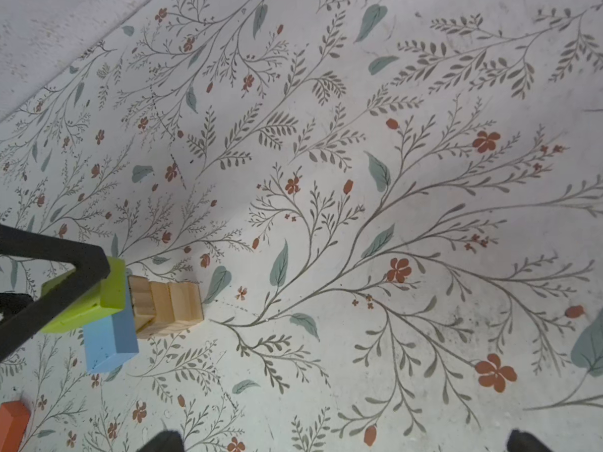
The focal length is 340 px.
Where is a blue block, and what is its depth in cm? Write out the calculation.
Pixel: (109, 333)
Endpoints: (83, 333), (134, 326)
Apparent size = sqrt((134 - 83)^2 + (333 - 326)^2) = 51 px
True size ≈ 3.1 cm
Depth = focal length * true size / apparent size = 340 * 3.1 / 51 = 20.7 cm
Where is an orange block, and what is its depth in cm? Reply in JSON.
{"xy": [12, 420], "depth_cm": 33.2}
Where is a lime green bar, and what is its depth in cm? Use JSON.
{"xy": [103, 300], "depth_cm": 19.4}
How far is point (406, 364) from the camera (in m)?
0.20
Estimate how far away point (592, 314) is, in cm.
16.8
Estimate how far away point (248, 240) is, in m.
0.27
